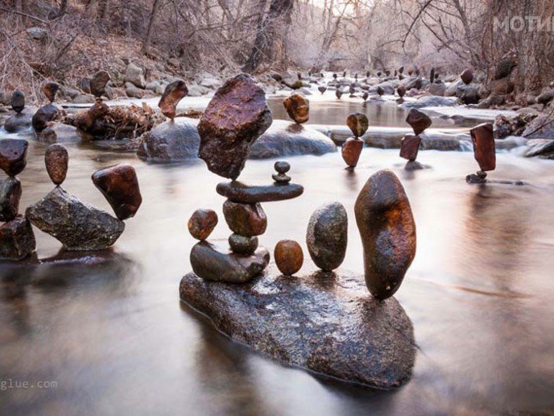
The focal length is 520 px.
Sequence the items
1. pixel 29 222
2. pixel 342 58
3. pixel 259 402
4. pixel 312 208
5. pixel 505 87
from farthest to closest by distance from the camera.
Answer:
pixel 342 58, pixel 505 87, pixel 312 208, pixel 29 222, pixel 259 402

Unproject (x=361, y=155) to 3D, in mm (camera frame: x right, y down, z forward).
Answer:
(1126, -701, 6975)

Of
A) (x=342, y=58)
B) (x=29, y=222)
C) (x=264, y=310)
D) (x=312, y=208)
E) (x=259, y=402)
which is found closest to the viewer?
(x=259, y=402)

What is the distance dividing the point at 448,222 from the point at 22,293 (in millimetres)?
2926

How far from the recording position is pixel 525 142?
7.11 metres

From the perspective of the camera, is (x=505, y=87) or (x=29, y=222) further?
(x=505, y=87)

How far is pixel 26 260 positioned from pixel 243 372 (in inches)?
65.1

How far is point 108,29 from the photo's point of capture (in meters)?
18.8

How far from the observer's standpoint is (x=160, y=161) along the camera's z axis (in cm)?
648

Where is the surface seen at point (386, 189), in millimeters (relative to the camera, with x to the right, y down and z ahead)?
(422, -70, 2026)

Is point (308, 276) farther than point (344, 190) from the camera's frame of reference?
No

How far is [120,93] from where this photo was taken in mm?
13922

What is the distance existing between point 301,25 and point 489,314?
22.1m

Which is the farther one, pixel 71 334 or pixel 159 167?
pixel 159 167

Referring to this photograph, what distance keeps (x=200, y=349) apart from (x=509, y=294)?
1.54 meters

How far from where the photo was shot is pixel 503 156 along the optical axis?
6793mm

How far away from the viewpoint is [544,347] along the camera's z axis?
2.09 meters

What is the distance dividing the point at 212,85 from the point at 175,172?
1239cm

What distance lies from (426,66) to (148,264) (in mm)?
28914

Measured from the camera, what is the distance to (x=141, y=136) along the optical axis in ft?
26.2

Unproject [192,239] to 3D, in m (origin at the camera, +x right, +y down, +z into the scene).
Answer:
(-0.57, 0.21, 3.51)

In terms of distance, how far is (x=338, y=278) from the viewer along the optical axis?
2.37 metres

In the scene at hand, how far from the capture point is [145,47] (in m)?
18.4
